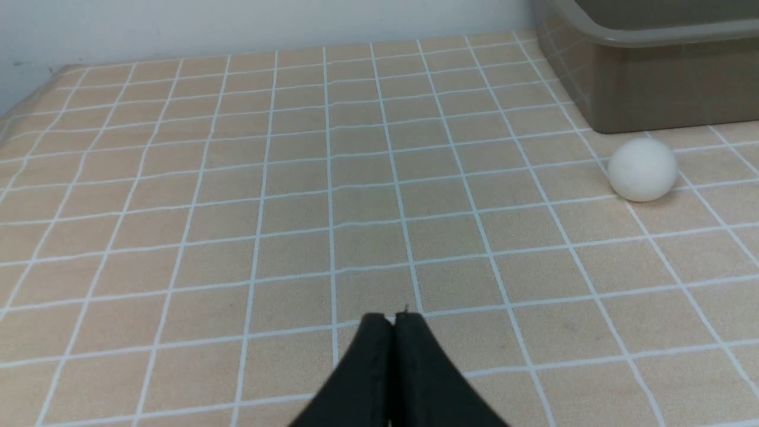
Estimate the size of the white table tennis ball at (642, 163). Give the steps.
Actual span ≈ 4.0 cm
Edge pixels: (642, 137), (642, 201)
Span in pixels = 201 − 137 = 64 px
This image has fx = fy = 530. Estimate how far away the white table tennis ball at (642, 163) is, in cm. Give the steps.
Depth = focal length × actual span ÷ span in pixels = 530 × 4.0 ÷ 64 = 33.1 cm
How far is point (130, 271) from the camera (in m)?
0.329
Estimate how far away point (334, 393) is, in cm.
8.2
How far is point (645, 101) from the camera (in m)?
0.374
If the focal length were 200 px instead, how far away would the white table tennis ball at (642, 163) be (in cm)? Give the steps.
Depth = focal length × actual span ÷ span in pixels = 200 × 4.0 ÷ 64 = 12.5 cm
